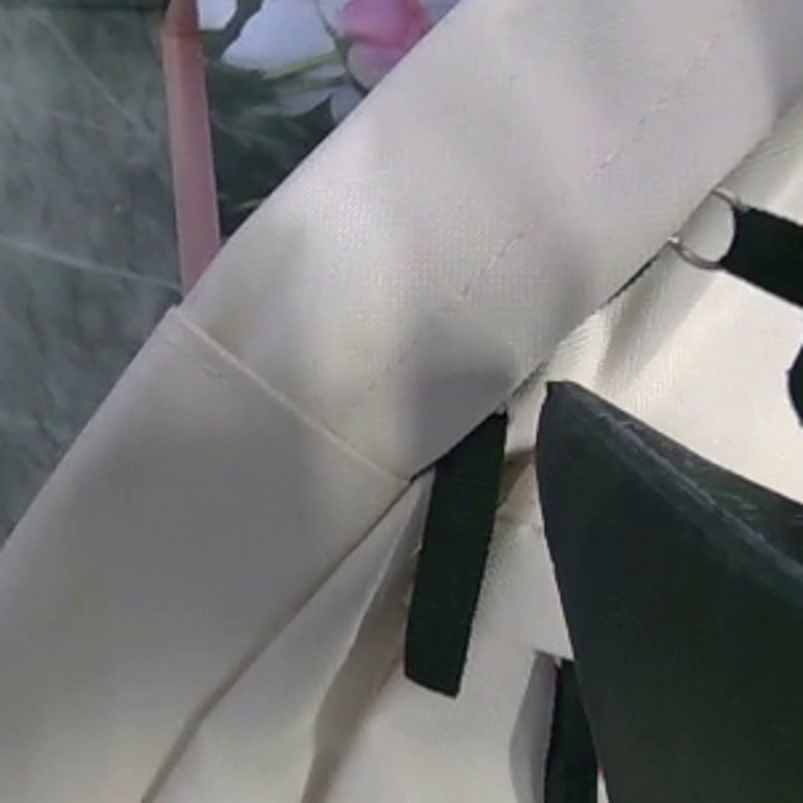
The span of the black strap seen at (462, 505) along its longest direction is 1.7 inches.
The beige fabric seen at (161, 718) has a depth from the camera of 6.4 inches.
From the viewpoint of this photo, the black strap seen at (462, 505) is 6.3 inches away.
